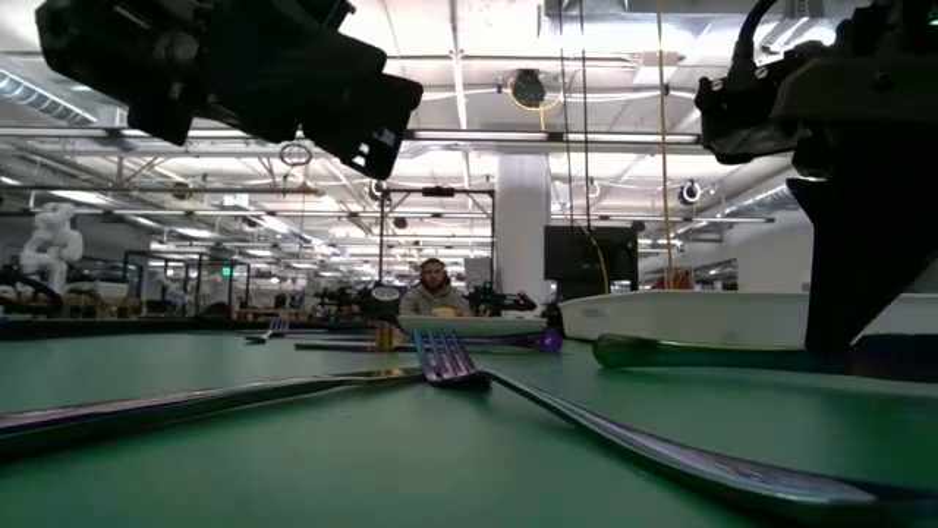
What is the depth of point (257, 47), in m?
0.222
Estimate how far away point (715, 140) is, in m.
0.239
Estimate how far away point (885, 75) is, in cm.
14.0
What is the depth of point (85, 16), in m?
0.177
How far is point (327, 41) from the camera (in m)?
0.206
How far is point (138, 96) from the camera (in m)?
0.306
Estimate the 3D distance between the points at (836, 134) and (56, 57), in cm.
43.0
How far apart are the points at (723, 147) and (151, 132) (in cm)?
35.2
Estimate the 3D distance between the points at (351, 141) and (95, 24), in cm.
11.4
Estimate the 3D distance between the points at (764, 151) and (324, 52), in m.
0.230
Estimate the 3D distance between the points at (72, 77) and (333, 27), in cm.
17.2
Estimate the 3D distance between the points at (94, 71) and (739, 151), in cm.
39.1
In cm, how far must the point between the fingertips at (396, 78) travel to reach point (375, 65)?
1.4
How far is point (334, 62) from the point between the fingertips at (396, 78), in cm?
2.7
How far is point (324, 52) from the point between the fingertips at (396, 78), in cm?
3.2
